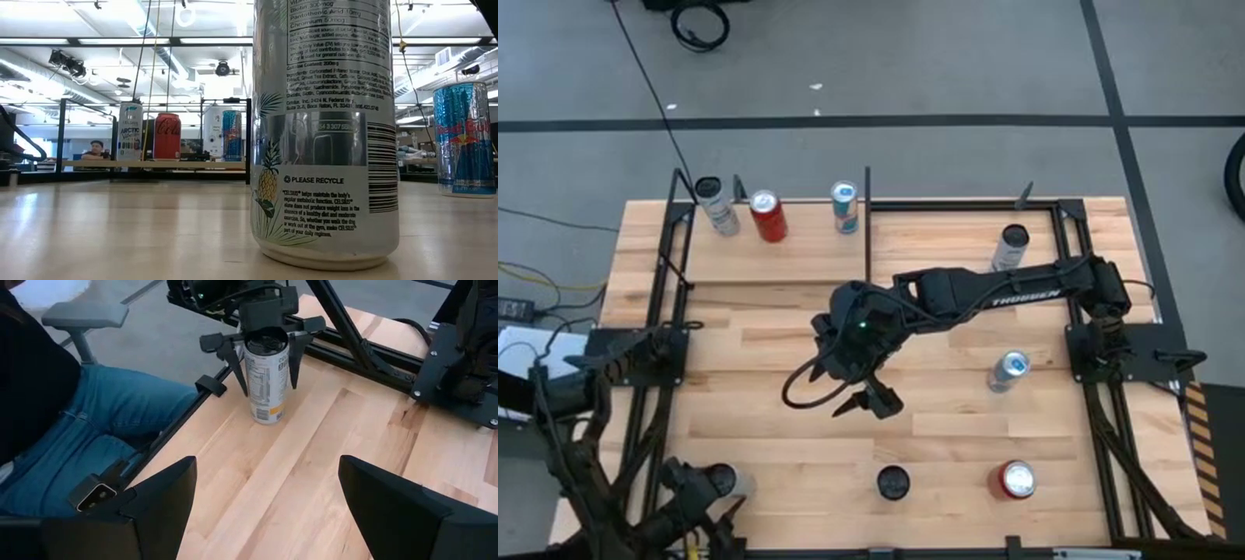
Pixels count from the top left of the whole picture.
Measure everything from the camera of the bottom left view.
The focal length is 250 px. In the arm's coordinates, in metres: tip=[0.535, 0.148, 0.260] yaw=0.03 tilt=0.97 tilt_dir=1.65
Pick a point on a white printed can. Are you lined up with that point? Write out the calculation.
White printed can: at (265, 378)
Going straight down, the gripper lands at: (270, 553)
Offset right in the image: about 0.002 m
Offset up in the image: about 0.199 m
Image right, in the arm's axes = (cos(yaw), sin(yaw)) = (cos(0.03), sin(0.03)) = (1.000, 0.030)
Image up, in the arm's axes = (-sin(yaw), cos(yaw)) = (-0.030, 1.000)
Move = offset right * image right + offset up * image up = 0.002 * (1.000, 0.030) + 0.199 * (-0.030, 1.000) = (-0.004, 0.199) m
Target = tip + move = (0.535, 0.148) + (-0.004, 0.199) = (0.531, 0.347) m
Distance to move = sqrt((-0.004)^2 + 0.199^2) = 0.199 m
Lined up (within 0.02 m)? 0.199 >= 0.02, so no
